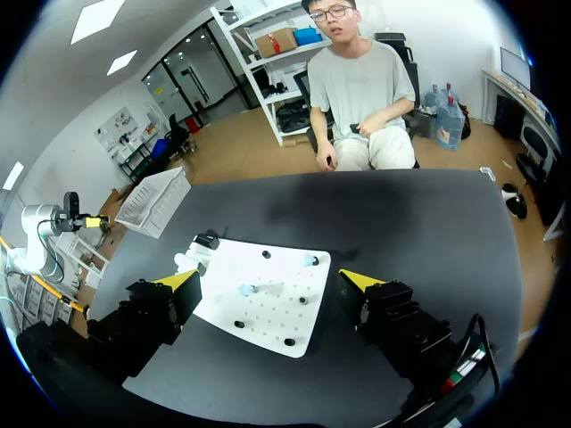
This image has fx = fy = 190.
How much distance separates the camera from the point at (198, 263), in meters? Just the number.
0.314
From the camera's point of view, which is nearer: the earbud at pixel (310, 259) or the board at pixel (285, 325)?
board
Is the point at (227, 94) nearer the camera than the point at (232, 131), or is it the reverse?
point at (232, 131)
